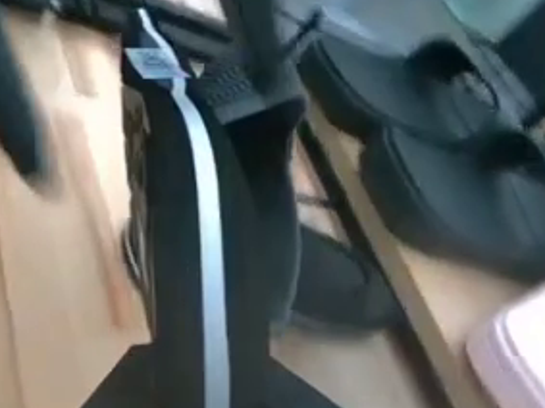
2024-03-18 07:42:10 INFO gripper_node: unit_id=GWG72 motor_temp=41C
What is the Euclidean distance between the strap located at [189, 362] and point [457, 204] (inches)? Roughly is fine. Digits only. 14
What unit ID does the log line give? GWG72
Judge whether point [511, 47] lies more than 300 inches away from the camera. No
depth from camera for point [457, 204]
[inches] Roughly is fine. Digits only. 17
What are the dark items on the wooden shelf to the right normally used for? They are worn on the feet.
Which object, point [436, 233] or the strap located at [189, 362], has more distance to the camera? point [436, 233]
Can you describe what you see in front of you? A black object with a pale stripe running along it reaches into the middle of the view. To the right, dark footwear sits on a light wooden shelf, with something pale pink near the lower corner. More dark items are below, over a light wood-coloured surface, and the picture is blurred.
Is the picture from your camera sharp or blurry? Blurry
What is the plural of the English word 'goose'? Geese
